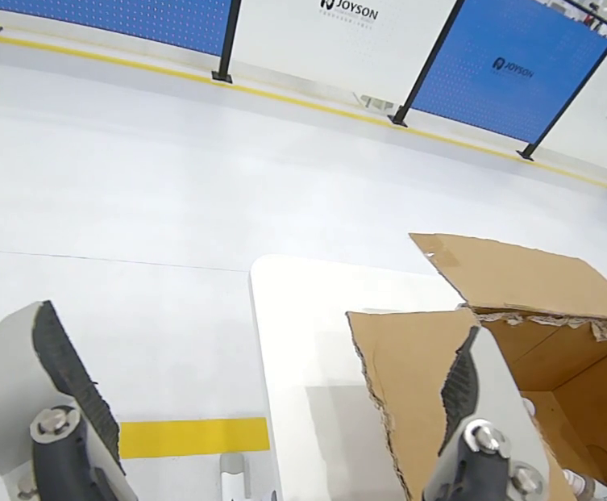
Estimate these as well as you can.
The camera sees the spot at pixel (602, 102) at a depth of 3317 mm.
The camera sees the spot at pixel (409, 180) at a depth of 2591 mm.
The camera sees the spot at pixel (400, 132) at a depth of 3147 mm.
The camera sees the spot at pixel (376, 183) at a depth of 2411 mm.
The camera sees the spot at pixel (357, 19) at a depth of 2759 mm.
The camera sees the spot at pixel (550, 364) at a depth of 490 mm.
